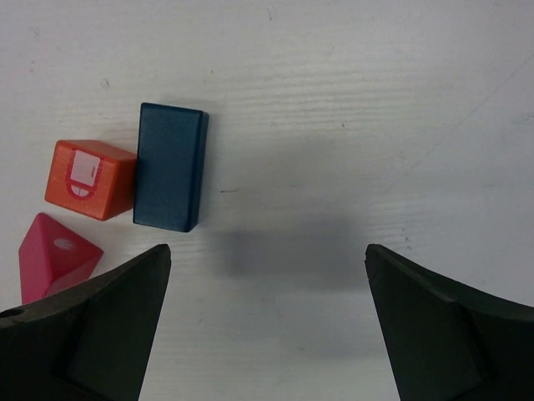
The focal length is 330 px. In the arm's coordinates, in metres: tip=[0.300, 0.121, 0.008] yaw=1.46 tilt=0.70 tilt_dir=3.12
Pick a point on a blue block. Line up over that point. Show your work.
Blue block: pixel (171, 167)
Going straight down, the gripper lands at: (274, 231)
Error right in the picture ≈ -0.048 m
Error up in the picture ≈ 0.035 m
Picture right, in the arm's axes = (cos(yaw), sin(yaw)) = (cos(1.46), sin(1.46)) = (0.111, 0.994)
Picture up, in the arm's axes = (-sin(yaw), cos(yaw)) = (-0.994, 0.111)
Move = error right × picture right + error up × picture up = -0.048 × (0.111, 0.994) + 0.035 × (-0.994, 0.111) = (-0.040, -0.044) m
Target = tip + move = (0.300, 0.121) + (-0.040, -0.044) = (0.260, 0.077) m
Distance to move = √((-0.040)² + (-0.044)²) = 0.059 m
Lined up to begin with (within 0.02 m)? 0.059 ≥ 0.02, so no
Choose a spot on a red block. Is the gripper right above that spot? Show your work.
Red block: pixel (90, 179)
Going straight down, the gripper lands at: (274, 231)
Error right in the picture ≈ -0.079 m
Error up in the picture ≈ 0.030 m
Picture right, in the arm's axes = (cos(yaw), sin(yaw)) = (cos(1.46), sin(1.46)) = (0.111, 0.994)
Picture up, in the arm's axes = (-sin(yaw), cos(yaw)) = (-0.994, 0.111)
Move = error right × picture right + error up × picture up = -0.079 × (0.111, 0.994) + 0.030 × (-0.994, 0.111) = (-0.039, -0.075) m
Target = tip + move = (0.300, 0.121) + (-0.039, -0.075) = (0.261, 0.046) m
Distance to move = √((-0.039)² + (-0.075)²) = 0.085 m
Lined up (within 0.02 m)? 0.085 ≥ 0.02, so no
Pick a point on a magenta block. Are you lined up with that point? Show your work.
Magenta block: pixel (55, 255)
Going straight down, the gripper lands at: (274, 231)
Error right in the picture ≈ -0.104 m
Error up in the picture ≈ -0.008 m
Picture right, in the arm's axes = (cos(yaw), sin(yaw)) = (cos(1.46), sin(1.46)) = (0.111, 0.994)
Picture up, in the arm's axes = (-sin(yaw), cos(yaw)) = (-0.994, 0.111)
Move = error right × picture right + error up × picture up = -0.104 × (0.111, 0.994) + (-0.008) × (-0.994, 0.111) = (-0.004, -0.104) m
Target = tip + move = (0.300, 0.121) + (-0.004, -0.104) = (0.296, 0.017) m
Distance to move = √((-0.004)² + (-0.104)²) = 0.104 m
Lined up (within 0.02 m)? 0.104 ≥ 0.02, so no
